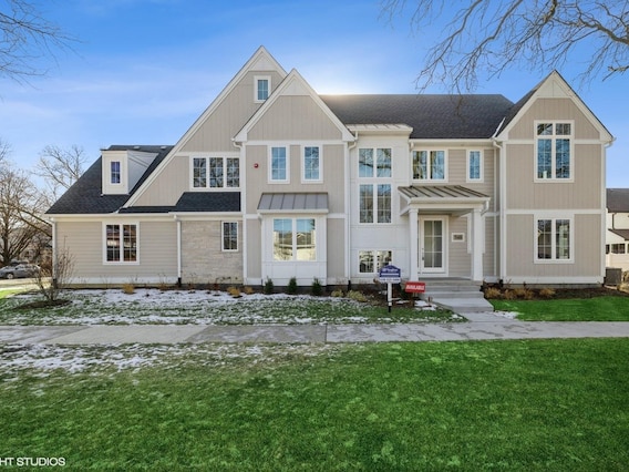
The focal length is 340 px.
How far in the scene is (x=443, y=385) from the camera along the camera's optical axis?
15.4ft

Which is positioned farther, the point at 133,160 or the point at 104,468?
the point at 133,160

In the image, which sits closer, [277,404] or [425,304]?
[277,404]

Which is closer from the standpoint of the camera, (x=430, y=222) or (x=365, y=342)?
(x=365, y=342)

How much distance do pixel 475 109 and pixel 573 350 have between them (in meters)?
14.6

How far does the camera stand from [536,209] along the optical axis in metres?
14.3

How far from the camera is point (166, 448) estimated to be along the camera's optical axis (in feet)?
11.0

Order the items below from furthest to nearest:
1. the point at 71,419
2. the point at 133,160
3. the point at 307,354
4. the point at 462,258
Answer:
the point at 133,160 → the point at 462,258 → the point at 307,354 → the point at 71,419

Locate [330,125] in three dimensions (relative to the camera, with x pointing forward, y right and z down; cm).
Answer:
(1465, 70, -475)

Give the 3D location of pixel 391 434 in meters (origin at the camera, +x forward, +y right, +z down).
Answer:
(3.48, 0.79, 2.04)

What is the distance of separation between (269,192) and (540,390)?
12.3 meters

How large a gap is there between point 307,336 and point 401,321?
2.86 m

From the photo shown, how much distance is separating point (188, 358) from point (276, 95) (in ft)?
38.8

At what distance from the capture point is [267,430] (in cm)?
361

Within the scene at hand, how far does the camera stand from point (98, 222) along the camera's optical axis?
1677 cm

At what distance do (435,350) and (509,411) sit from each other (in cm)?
234

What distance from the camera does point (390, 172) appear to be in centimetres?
1486

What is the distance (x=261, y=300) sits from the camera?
41.1ft

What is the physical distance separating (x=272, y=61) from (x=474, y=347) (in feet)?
50.3

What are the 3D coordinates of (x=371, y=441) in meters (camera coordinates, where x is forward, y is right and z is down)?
(3.37, 0.57, 2.04)

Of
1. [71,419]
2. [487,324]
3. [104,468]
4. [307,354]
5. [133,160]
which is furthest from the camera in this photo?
[133,160]

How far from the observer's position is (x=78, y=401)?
444cm

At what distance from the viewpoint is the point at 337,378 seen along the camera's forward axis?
4987mm
